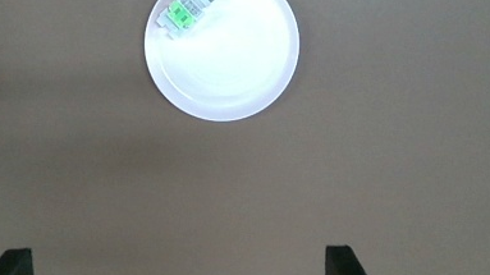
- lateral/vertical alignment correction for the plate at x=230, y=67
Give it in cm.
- Lining the jaws up with the plate requires a translation of 3.7 cm right and 1.9 cm up.
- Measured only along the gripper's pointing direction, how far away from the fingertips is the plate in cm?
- Along the gripper's pointing direction, the plate lies ahead of the fingertips by 44.7 cm.
